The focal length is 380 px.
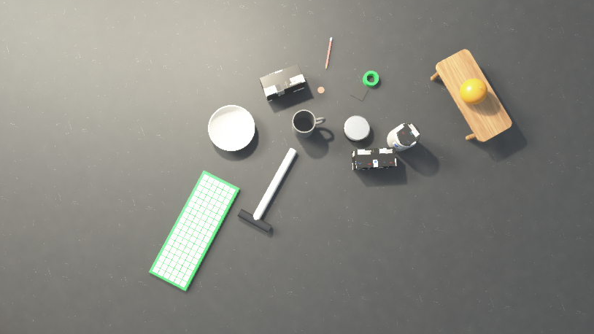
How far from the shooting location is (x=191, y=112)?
1260 mm

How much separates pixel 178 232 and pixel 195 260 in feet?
0.341

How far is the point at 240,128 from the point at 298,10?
0.456 metres

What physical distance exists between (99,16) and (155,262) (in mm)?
842

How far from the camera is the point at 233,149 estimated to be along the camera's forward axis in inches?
48.07

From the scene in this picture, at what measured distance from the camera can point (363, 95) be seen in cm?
127.6

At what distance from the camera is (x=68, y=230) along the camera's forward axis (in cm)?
121.7

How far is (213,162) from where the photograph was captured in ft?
4.091

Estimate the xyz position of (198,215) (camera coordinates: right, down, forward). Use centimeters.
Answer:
(-31.1, 15.4, 121.3)

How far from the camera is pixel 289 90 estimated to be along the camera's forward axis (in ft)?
4.057

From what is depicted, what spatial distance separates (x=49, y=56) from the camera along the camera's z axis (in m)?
1.266

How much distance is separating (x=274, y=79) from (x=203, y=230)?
527 mm

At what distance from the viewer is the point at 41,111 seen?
1249mm

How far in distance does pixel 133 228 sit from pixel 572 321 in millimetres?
1442

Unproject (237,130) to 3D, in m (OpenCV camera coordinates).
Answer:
(-0.195, -0.119, 1.254)

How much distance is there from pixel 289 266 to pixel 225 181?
1.113 ft

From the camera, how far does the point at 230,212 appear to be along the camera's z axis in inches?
48.56

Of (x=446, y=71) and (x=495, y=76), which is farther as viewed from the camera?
(x=495, y=76)

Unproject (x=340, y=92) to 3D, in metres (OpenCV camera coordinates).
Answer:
(0.147, -0.252, 1.278)
